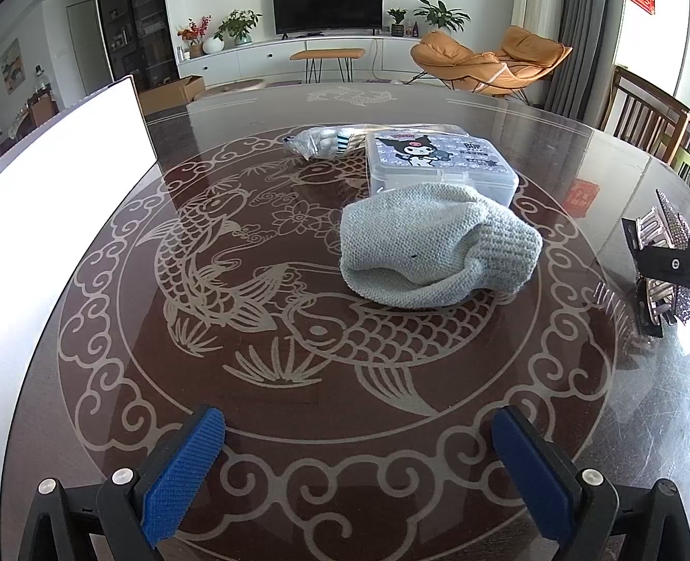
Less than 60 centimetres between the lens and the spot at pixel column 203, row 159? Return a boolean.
true
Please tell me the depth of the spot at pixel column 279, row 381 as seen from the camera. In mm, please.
122 millimetres from the camera.
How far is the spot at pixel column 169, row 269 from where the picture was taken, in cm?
I'd estimate 16.8 centimetres.
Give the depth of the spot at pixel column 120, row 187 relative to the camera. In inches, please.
Around 8.8 inches.
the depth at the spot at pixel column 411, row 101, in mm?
That's 352 millimetres.
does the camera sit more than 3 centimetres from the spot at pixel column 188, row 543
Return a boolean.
true
